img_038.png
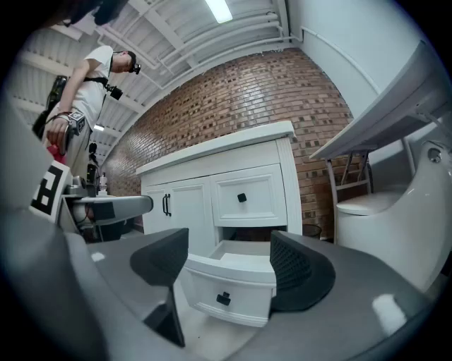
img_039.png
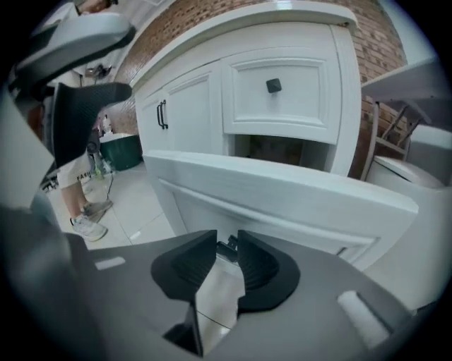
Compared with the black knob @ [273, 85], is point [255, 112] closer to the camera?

No.

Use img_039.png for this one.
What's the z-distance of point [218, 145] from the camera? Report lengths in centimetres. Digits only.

32.0

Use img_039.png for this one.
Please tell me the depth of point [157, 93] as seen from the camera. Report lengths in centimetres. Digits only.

35.5

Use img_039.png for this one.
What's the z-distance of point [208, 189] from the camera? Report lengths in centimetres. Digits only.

10.2

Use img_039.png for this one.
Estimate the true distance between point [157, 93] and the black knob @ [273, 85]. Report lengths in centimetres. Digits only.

49.5

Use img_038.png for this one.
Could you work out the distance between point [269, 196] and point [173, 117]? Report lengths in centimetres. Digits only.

171.7

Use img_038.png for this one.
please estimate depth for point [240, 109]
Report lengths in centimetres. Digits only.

94.3

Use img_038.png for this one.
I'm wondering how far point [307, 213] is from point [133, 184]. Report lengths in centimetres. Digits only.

283.2

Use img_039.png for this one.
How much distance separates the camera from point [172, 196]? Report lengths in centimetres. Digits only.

13.8

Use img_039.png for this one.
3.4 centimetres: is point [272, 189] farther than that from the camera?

Yes.

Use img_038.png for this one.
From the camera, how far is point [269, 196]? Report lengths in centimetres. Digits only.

36.0

